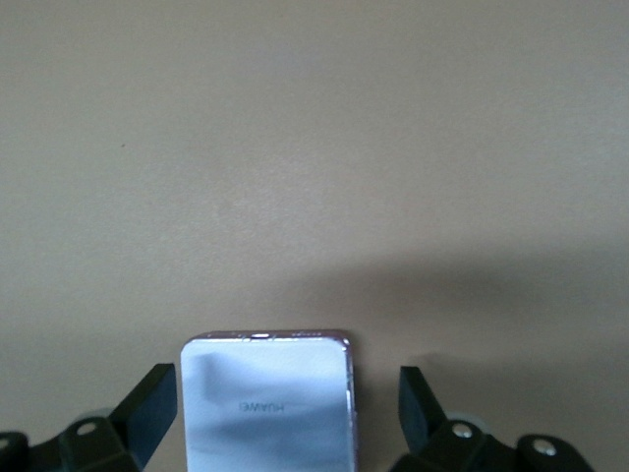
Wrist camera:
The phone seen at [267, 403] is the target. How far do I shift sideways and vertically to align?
10 millimeters left, 12 millimeters down
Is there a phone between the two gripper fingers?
Yes, a phone lies between the two gripper fingers.
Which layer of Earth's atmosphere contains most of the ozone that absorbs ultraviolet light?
The stratosphere
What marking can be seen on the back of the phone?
The brand name HUAWEI is printed on it, appearing upside down.
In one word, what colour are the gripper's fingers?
Black
